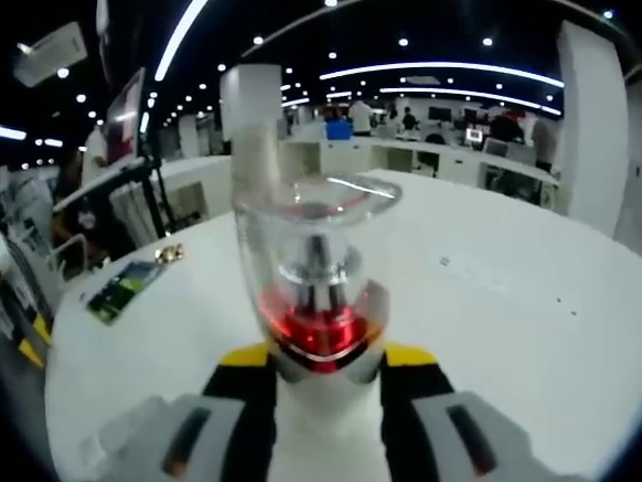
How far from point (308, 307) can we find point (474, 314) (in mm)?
233

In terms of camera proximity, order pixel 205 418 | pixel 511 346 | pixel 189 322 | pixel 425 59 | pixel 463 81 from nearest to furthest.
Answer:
1. pixel 205 418
2. pixel 511 346
3. pixel 189 322
4. pixel 425 59
5. pixel 463 81

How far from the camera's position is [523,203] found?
0.552m

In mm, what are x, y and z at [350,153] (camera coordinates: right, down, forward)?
(328, -993, 2491)

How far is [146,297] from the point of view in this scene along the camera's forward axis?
0.262m

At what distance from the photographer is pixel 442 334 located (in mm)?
193

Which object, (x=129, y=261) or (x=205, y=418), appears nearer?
(x=205, y=418)

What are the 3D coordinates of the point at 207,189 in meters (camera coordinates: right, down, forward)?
(-0.944, -0.431, 1.733)

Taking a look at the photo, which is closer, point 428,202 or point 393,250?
point 393,250

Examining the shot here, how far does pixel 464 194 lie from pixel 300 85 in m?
5.655

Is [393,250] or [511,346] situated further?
[393,250]

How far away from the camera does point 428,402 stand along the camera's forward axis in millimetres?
52

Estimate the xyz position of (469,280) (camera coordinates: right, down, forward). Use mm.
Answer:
(198, 53, 261)

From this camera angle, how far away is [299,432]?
0.124 meters

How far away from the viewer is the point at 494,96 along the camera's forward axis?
134.43 inches

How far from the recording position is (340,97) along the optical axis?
510.3 centimetres

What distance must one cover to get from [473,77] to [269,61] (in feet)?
14.863

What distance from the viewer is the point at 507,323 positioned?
18.3 cm

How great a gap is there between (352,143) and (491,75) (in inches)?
164.69

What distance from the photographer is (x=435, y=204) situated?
0.525m

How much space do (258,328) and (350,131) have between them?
9.858 feet

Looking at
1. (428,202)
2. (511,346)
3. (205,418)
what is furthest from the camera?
(428,202)

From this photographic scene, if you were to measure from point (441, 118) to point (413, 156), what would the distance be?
220.3cm
